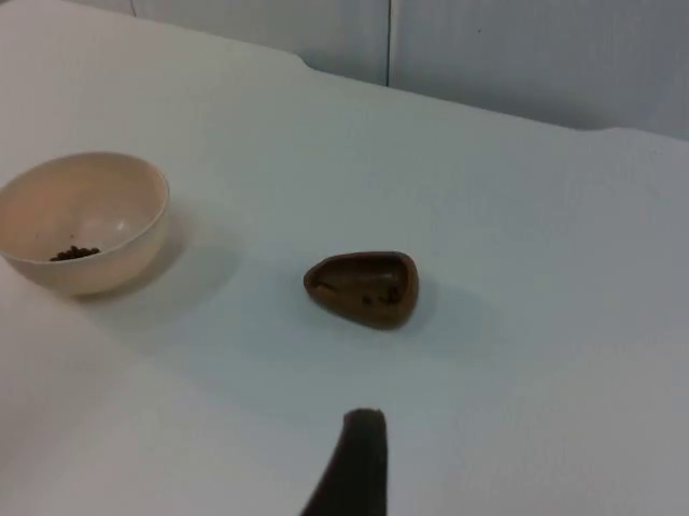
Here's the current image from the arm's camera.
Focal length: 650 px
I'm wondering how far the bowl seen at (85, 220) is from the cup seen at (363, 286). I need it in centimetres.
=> I'd say 26.9 cm.
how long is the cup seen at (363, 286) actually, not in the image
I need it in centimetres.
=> Probably 9.2 cm.
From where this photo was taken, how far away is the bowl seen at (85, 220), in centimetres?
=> About 61.0 cm.
